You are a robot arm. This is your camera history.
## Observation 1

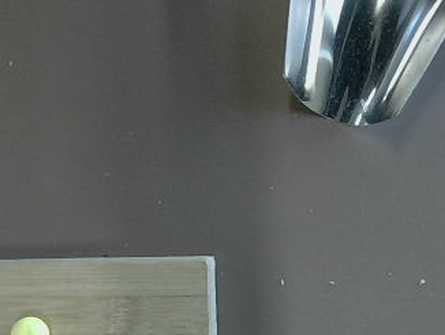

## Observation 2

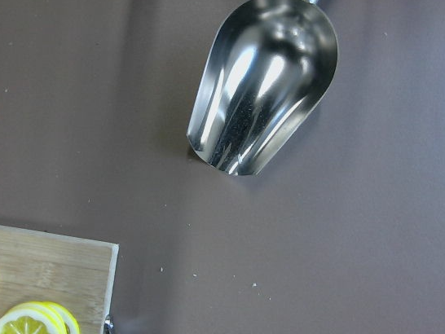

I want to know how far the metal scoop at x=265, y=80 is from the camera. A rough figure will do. 305 millimeters
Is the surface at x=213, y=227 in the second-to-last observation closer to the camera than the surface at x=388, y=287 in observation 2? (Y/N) N
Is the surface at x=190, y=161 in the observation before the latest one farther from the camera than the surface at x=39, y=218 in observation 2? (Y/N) Y
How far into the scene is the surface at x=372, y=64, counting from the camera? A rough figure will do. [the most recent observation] 330 millimeters
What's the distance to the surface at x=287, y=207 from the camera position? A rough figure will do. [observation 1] 366 millimeters
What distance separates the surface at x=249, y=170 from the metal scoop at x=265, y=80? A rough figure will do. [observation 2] 74 millimeters
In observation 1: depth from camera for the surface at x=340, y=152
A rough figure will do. 361 millimeters
